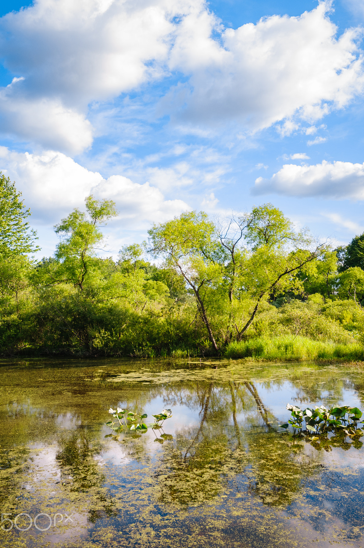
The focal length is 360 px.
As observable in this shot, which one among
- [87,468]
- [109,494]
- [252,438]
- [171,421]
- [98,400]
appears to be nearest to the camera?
[109,494]

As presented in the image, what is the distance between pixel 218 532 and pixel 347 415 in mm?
3752

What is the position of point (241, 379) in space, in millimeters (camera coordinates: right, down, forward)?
(1567, 2760, 9511)

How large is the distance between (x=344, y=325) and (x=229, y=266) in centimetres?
625

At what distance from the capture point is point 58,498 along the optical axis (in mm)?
3443

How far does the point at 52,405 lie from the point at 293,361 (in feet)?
27.2

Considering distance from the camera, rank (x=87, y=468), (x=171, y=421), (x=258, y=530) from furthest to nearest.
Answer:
(x=171, y=421) > (x=87, y=468) > (x=258, y=530)

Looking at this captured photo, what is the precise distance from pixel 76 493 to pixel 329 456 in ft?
9.56

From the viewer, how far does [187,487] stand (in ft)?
11.8

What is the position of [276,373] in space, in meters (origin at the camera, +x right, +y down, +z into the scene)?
(2.65, 2.79, 10.16)

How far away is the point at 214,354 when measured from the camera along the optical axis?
14.9 metres

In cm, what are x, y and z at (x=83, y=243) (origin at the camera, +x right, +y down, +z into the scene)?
(-508, -158, 1848)

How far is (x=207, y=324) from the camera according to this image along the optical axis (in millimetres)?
14388

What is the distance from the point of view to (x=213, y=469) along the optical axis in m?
4.01

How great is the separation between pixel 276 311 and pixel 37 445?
1309 cm

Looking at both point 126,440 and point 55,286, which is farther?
point 55,286

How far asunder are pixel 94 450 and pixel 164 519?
1959mm

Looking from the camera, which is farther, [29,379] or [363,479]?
[29,379]

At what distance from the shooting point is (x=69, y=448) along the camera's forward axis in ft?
15.7

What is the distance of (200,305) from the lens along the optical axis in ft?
48.5

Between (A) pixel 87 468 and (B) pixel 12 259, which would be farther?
(B) pixel 12 259

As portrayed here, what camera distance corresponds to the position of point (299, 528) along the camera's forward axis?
2.87 m

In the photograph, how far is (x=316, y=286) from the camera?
38933 millimetres
